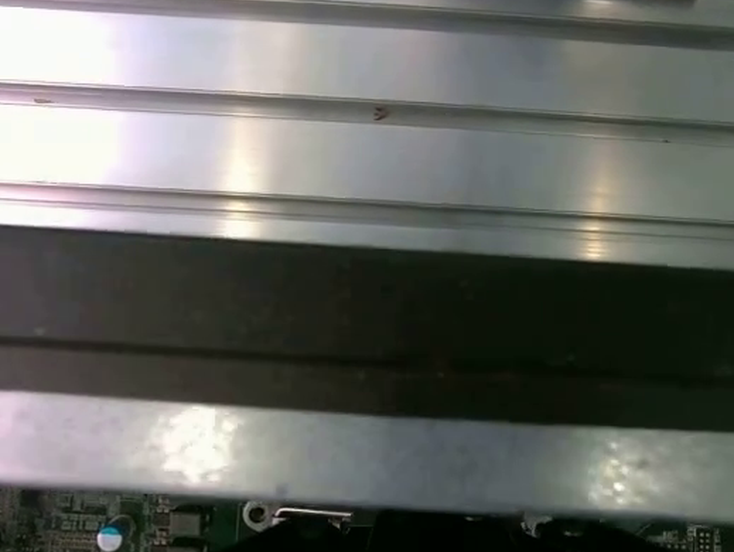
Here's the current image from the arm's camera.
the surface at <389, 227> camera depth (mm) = 221
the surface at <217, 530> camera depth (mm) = 186
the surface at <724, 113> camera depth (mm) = 213
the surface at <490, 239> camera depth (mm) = 217
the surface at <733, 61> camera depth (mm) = 214
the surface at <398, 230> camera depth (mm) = 220
